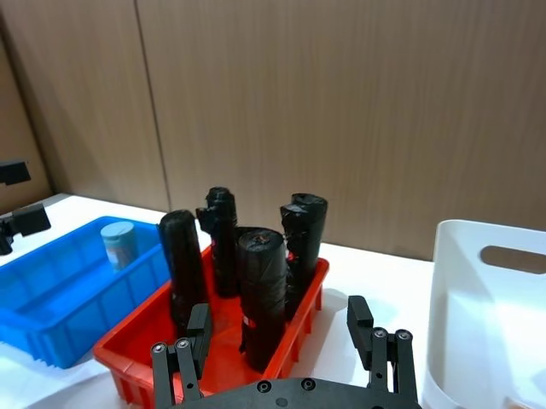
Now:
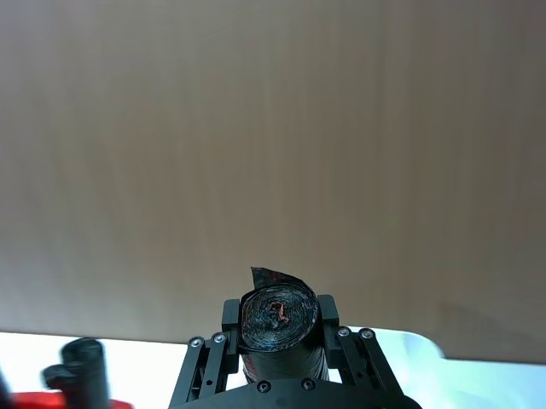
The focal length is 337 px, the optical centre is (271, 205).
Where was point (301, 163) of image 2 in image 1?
[502, 74]
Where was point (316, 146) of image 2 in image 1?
[523, 58]
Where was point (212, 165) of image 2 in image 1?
[409, 75]
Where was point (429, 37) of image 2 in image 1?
out of view
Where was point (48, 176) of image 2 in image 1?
[256, 81]
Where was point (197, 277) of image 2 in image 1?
[367, 181]
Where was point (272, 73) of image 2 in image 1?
out of view
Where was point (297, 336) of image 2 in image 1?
moved
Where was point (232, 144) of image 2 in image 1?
[435, 55]
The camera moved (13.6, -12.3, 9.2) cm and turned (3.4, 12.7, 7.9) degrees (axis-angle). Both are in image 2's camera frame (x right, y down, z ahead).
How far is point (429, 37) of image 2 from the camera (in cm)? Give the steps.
Same point in image 1: out of view, so can't triangulate
Depth by eye ≈ 32.8 cm
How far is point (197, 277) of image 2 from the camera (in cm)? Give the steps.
Same point in image 1: (367, 181)
Lens distortion: small
Corrected for the turn = (367, 181) rotated by (-3.4, -12.7, -7.9) degrees = (287, 194)
Parallax in x = 287 − 197 = 90 px
Pixels from centre = 287 − 271 = 16 px
Depth = (focal length × move right − pixels from centre × move ahead) / parallax = (337 × 13.6 − 16 × 9.2) / 90 = (4583.2 − 147.2) / 90 = 4436 / 90 = 49.3 cm
